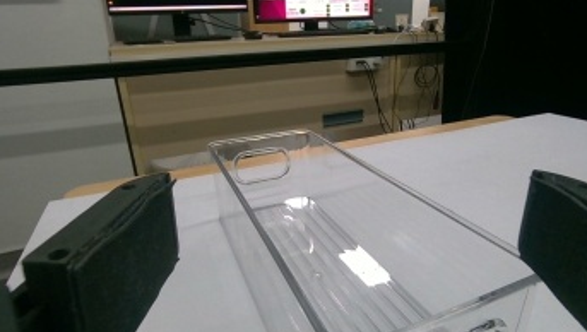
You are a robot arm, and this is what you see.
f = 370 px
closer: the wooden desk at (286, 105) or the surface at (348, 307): surface at (348, 307)
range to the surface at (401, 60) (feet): 5.8
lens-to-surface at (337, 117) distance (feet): 5.7
